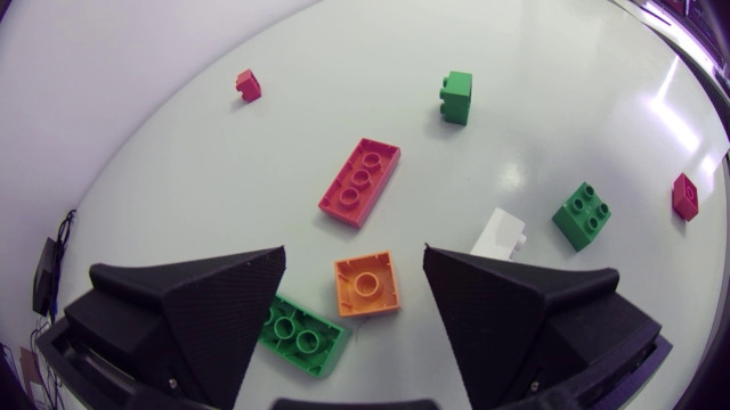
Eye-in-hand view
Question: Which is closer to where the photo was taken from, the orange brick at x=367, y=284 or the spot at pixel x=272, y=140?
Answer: The orange brick at x=367, y=284

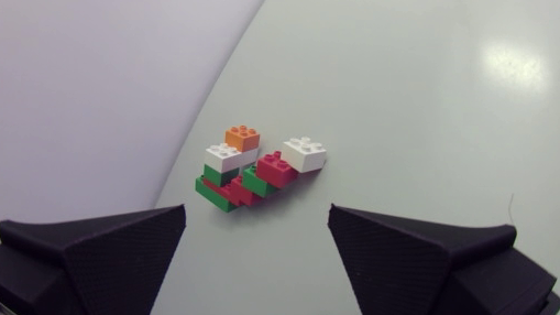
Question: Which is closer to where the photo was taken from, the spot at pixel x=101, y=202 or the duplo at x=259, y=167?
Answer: The duplo at x=259, y=167

